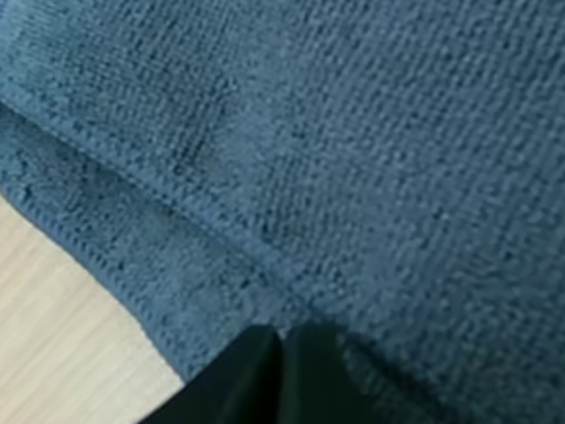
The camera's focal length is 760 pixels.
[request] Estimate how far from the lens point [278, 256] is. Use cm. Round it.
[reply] 13 centimeters.
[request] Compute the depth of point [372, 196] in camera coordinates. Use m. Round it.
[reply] 0.12 meters.
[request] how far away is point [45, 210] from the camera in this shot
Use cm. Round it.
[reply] 17 centimeters.
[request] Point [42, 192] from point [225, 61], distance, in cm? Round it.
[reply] 5 centimeters.
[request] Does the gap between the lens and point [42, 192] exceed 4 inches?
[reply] Yes.
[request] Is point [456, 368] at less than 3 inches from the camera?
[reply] No.
